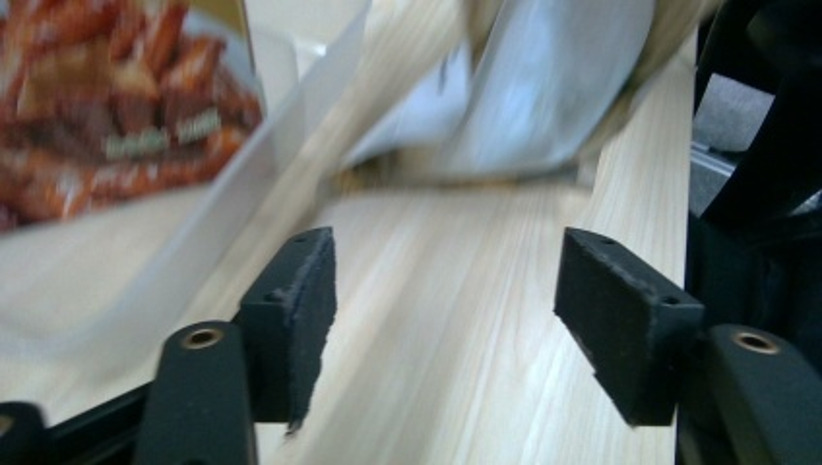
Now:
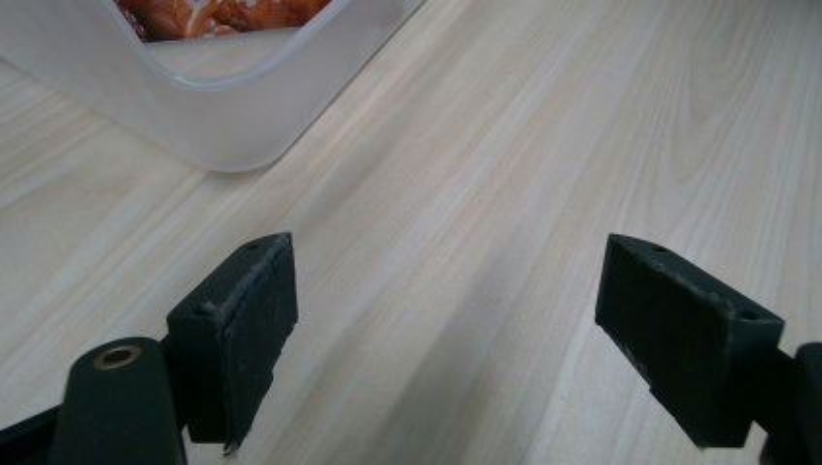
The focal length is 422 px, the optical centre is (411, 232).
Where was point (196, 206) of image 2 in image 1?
[75, 406]
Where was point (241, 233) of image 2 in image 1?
hidden
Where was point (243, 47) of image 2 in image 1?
[124, 219]
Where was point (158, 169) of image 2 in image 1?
[33, 371]
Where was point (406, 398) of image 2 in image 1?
out of view
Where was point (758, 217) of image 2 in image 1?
hidden
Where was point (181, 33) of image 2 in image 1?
[57, 216]
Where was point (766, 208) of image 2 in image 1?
hidden
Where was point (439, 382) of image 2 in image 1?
out of view
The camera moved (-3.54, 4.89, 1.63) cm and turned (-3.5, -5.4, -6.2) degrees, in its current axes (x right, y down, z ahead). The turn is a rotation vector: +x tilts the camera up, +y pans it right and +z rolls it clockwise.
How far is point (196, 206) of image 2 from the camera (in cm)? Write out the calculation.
In image 1: (75, 406)
Lens distortion: small
Without the rotation = (75, 406) rotated by (3.5, 5.4, 6.2) degrees = (128, 334)
Parallax in y = 334 − 206 = 128 px
Pixels from centre = 334 − 232 = 102 px
Depth = (focal length × move down − pixels from centre × move ahead) / parallax = (422 × 4.89 − 102 × 1.63) / 128 = (2063.58 − 166.26) / 128 = 1897.32 / 128 = 14.8 cm
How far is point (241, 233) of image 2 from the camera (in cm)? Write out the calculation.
In image 1: hidden, so can't triangulate
Depth by eye ≈ 14.3 cm
